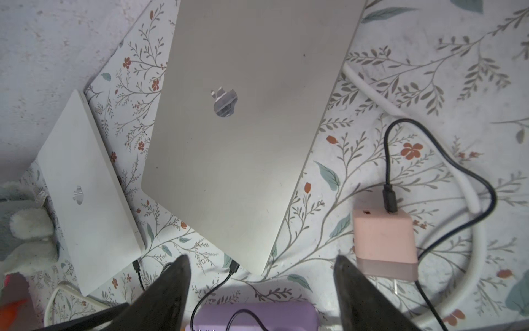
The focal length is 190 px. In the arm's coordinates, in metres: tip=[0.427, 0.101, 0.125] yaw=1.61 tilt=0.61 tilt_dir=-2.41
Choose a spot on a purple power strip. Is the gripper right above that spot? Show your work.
Purple power strip: pixel (285, 316)
Where the gripper would land: (305, 213)
Offset right in the image ~ -0.016 m
Offset up in the image ~ -0.093 m
Image right, in the arm's axes = (cos(yaw), sin(yaw)) = (cos(1.61), sin(1.61)) = (-0.039, 0.999)
Image up, in the arm's axes = (-sin(yaw), cos(yaw)) = (-0.999, -0.039)
Move = offset right * image right + offset up * image up = -0.016 * (-0.039, 0.999) + (-0.093) * (-0.999, -0.039) = (0.094, -0.012) m
Goal = tip + move = (0.427, 0.101) + (0.094, -0.012) = (0.521, 0.089) m
Distance to move = sqrt(0.094**2 + (-0.012)**2) = 0.095 m
Lined up (within 0.02 m)? 0.095 >= 0.02, so no
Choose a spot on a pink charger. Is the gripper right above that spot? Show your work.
Pink charger: pixel (384, 238)
Where the gripper would land: (305, 213)
Offset right in the image ~ 0.067 m
Offset up in the image ~ -0.004 m
Image right, in the arm's axes = (cos(yaw), sin(yaw)) = (cos(1.61), sin(1.61)) = (-0.039, 0.999)
Image up, in the arm's axes = (-sin(yaw), cos(yaw)) = (-0.999, -0.039)
Move = offset right * image right + offset up * image up = 0.067 * (-0.039, 0.999) + (-0.004) * (-0.999, -0.039) = (0.001, 0.067) m
Goal = tip + move = (0.427, 0.101) + (0.001, 0.067) = (0.428, 0.168) m
Distance to move = sqrt(0.001**2 + 0.067**2) = 0.067 m
Lined up (within 0.02 m)? 0.067 >= 0.02, so no
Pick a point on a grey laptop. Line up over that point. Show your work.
Grey laptop: pixel (258, 55)
Where the gripper would land: (305, 213)
Offset right in the image ~ -0.045 m
Offset up in the image ~ 0.152 m
Image right, in the arm's axes = (cos(yaw), sin(yaw)) = (cos(1.61), sin(1.61)) = (-0.039, 0.999)
Image up, in the arm's axes = (-sin(yaw), cos(yaw)) = (-0.999, -0.039)
Move = offset right * image right + offset up * image up = -0.045 * (-0.039, 0.999) + 0.152 * (-0.999, -0.039) = (-0.150, -0.051) m
Goal = tip + move = (0.427, 0.101) + (-0.150, -0.051) = (0.277, 0.050) m
Distance to move = sqrt((-0.150)**2 + (-0.051)**2) = 0.158 m
Lined up to begin with (within 0.02 m)? 0.158 >= 0.02, so no
